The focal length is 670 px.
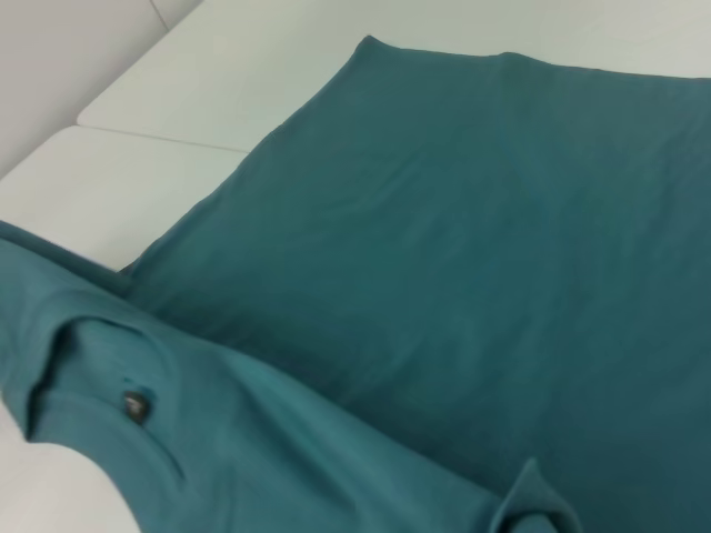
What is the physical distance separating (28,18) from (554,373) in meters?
0.807

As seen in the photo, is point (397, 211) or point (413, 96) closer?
point (397, 211)

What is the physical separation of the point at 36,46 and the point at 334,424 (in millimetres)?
727

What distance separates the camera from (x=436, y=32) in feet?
2.332

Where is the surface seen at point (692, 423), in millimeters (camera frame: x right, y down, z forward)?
(164, 76, 337)

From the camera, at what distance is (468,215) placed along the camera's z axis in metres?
0.503

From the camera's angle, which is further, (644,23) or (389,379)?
(644,23)

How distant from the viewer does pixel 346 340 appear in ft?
1.506

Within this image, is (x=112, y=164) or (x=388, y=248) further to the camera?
(x=112, y=164)

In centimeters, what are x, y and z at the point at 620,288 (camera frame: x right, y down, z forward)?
(15.7, 1.1, 41.1)

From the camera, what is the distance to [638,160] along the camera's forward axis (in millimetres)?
480

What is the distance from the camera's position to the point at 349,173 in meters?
0.594

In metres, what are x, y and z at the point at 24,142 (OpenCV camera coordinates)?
(-0.441, -0.167, 0.892)

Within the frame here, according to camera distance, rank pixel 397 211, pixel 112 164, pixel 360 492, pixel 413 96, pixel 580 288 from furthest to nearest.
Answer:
pixel 112 164 → pixel 413 96 → pixel 397 211 → pixel 580 288 → pixel 360 492

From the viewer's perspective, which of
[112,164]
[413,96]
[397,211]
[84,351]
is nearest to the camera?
[84,351]

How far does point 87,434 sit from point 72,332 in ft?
0.235

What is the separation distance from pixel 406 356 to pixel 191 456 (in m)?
0.150

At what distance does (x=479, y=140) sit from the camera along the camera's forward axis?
22.07 inches

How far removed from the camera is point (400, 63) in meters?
0.693

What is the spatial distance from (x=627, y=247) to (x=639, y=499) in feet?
0.564

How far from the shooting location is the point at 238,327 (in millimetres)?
507

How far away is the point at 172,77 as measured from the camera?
0.885 metres
